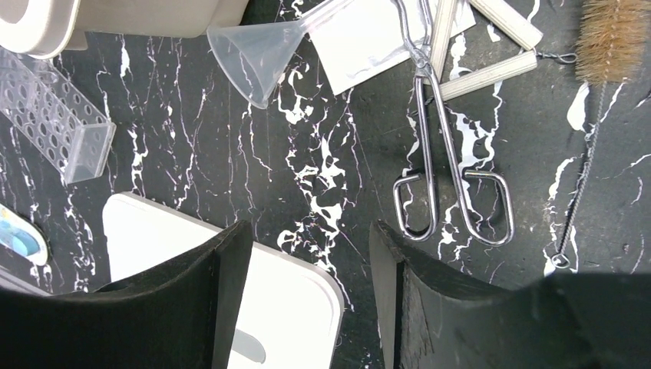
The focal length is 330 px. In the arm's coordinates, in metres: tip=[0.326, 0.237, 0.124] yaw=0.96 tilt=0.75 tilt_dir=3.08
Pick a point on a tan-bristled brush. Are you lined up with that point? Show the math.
Tan-bristled brush: at (616, 18)
Where the gripper would land if lowered vertically: (378, 178)
Error right in the image ≈ 0.118 m
Error up in the image ≈ 0.093 m
Image right, in the arm's axes = (cos(yaw), sin(yaw)) = (cos(0.96), sin(0.96)) = (0.574, 0.819)
Image up, in the arm's axes = (-sin(yaw), cos(yaw)) = (-0.819, 0.574)
Move = error right × image right + error up × image up = 0.118 × (0.574, 0.819) + 0.093 × (-0.819, 0.574) = (-0.008, 0.150) m
Goal = tip + move = (0.326, 0.237) + (-0.008, 0.150) = (0.318, 0.387) m
Length of the move = √((-0.008)² + 0.150²) = 0.150 m
Lined up (within 0.02 m)? 0.150 ≥ 0.02, so no
